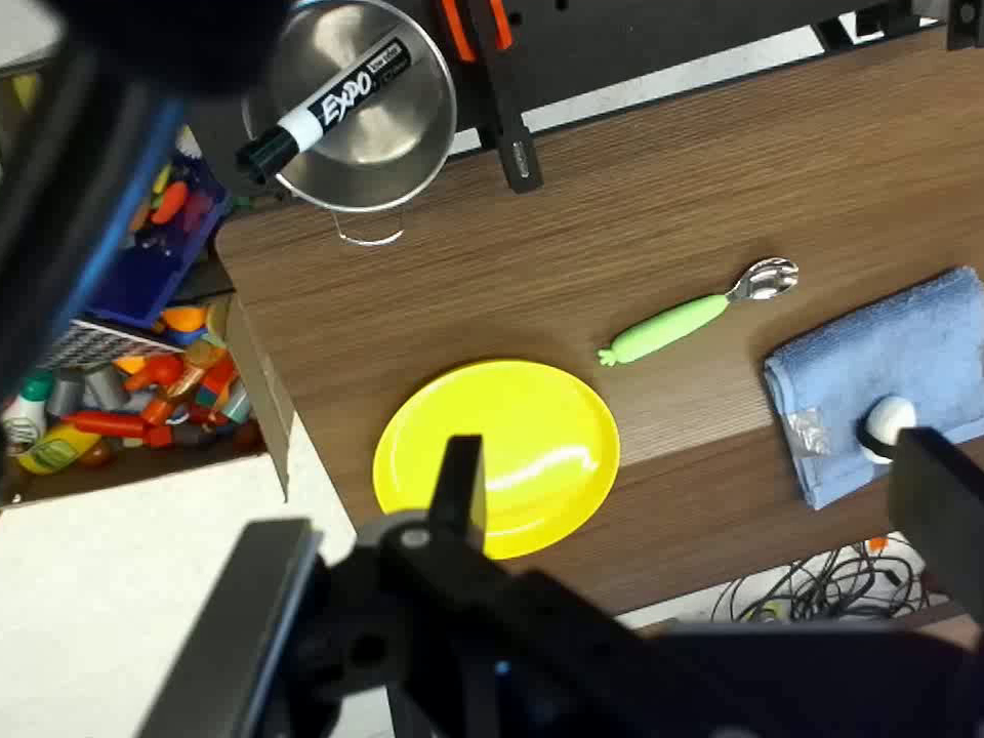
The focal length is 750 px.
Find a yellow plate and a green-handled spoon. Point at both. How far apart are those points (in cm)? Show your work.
Yellow plate: at (509, 442), depth ≈ 57.4 cm
Green-handled spoon: at (668, 328), depth ≈ 53.6 cm
Difference in the image plane ≈ 14.4 cm
Depth difference = 57.4 - 53.6 = 3.8 cm
Straight-line distance = sqrt(difference in the image plane^2 + depth difference^2) = sqrt(14.4^2 + 3.8^2) = 14.9 cm
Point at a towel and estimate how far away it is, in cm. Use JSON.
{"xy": [914, 338], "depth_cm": 57.1}
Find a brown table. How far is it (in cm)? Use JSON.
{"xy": [622, 236], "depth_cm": 50.9}
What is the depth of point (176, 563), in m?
1.453
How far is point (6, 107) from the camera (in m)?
0.786
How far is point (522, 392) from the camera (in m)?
0.553
